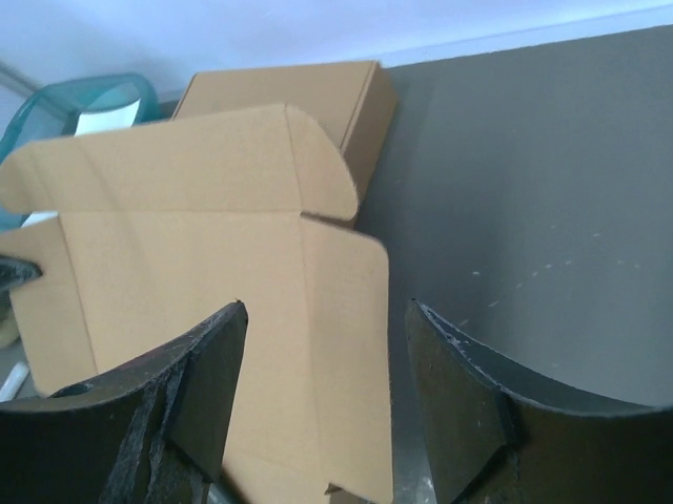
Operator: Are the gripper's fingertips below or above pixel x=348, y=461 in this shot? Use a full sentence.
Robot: The gripper's fingertips appear above pixel x=348, y=461 in the shot.
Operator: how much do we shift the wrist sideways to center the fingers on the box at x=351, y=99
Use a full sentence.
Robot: Taken left-right from the claw, the box at x=351, y=99 is located 19 mm right.
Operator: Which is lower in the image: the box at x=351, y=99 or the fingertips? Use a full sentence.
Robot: The fingertips are lower in the image.
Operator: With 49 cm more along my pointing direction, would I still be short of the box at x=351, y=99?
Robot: no
